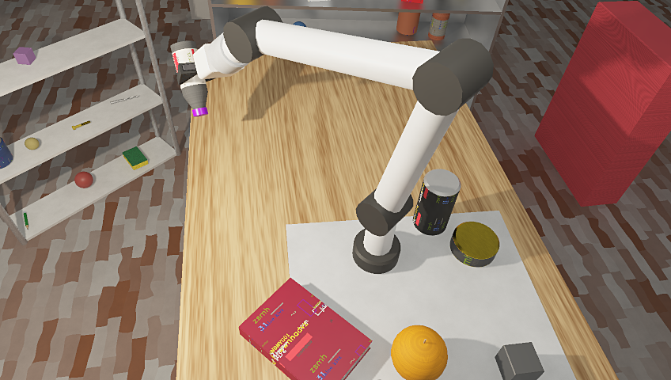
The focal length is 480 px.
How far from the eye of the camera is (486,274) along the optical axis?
0.86 metres

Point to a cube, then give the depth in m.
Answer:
[519,362], 0.709 m

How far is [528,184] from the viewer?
2.08 m

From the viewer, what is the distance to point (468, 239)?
871 mm

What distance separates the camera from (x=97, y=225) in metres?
1.81

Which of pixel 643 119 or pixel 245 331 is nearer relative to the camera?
pixel 245 331

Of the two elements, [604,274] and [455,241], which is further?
[604,274]

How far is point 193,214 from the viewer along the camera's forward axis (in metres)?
0.92

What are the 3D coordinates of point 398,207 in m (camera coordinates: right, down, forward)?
(0.097, 0.026, 0.735)

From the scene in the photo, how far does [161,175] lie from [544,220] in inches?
62.44

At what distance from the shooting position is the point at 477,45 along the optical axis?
540mm

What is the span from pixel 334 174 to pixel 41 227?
134.1 cm

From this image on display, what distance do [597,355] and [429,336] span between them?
30.3cm

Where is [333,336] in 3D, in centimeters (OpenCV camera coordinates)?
(-0.3, 22.6, 74.2)

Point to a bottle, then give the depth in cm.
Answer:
(194, 85), 95.8 cm

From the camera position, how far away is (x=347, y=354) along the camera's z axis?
0.72 meters

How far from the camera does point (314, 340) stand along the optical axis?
0.74 metres

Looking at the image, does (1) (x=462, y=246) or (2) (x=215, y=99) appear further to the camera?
(2) (x=215, y=99)

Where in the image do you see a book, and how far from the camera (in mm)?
[305, 336], 739 mm

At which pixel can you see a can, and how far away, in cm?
(474, 244), 86.5 cm

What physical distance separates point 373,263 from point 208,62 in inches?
17.60
